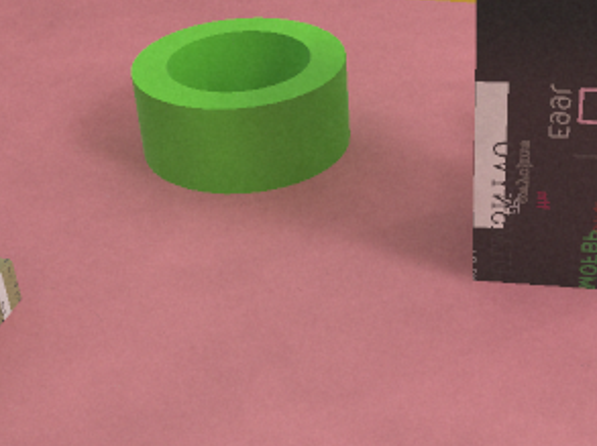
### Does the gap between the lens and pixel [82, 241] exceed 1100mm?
no

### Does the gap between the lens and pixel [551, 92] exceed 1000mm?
no

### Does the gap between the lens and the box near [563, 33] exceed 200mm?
yes

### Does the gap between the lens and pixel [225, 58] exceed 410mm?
yes

